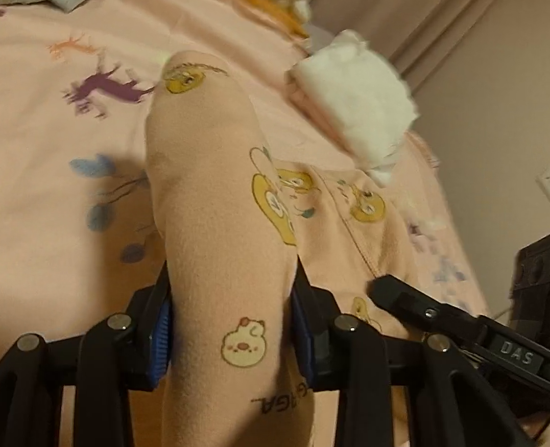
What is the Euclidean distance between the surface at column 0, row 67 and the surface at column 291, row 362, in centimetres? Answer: 31 cm
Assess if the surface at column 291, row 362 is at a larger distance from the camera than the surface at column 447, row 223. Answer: no
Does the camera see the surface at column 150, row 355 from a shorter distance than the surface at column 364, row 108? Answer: yes
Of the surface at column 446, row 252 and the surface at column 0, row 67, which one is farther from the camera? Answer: the surface at column 446, row 252
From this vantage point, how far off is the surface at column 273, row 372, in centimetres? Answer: 8 cm
